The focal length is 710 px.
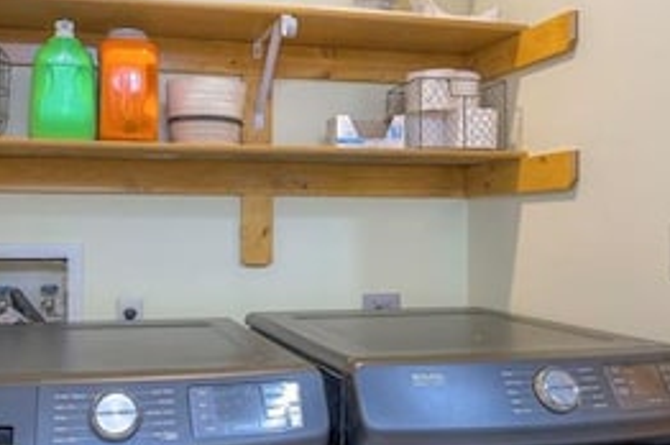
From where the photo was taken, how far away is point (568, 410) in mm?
1169

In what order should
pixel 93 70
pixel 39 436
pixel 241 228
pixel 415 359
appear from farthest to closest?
pixel 241 228, pixel 93 70, pixel 415 359, pixel 39 436

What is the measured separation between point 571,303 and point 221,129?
0.90 metres

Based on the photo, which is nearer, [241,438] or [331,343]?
[241,438]

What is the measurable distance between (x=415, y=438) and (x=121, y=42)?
42.7 inches

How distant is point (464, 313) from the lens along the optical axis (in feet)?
6.28

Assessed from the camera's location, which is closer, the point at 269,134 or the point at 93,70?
the point at 93,70

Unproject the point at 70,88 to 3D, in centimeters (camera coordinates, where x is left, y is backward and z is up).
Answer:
(61, -154, 30)

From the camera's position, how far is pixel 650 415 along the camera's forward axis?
122cm

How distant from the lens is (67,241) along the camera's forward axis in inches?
67.5

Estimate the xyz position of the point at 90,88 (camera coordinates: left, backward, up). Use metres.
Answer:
(0.57, -1.56, 0.31)

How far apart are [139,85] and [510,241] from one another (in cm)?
103

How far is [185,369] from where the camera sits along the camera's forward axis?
1032 mm

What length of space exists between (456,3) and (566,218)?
0.78 m

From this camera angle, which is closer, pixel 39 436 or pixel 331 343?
pixel 39 436

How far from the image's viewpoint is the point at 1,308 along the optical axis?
64.7 inches

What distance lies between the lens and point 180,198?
182 cm

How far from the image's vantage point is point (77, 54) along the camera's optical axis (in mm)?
1556

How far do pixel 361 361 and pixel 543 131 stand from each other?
0.95 metres

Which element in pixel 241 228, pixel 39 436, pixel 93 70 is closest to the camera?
pixel 39 436

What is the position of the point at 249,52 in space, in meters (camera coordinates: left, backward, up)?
(0.24, -1.87, 0.44)

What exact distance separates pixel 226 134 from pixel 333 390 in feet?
2.47

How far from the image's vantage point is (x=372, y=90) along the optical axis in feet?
6.70
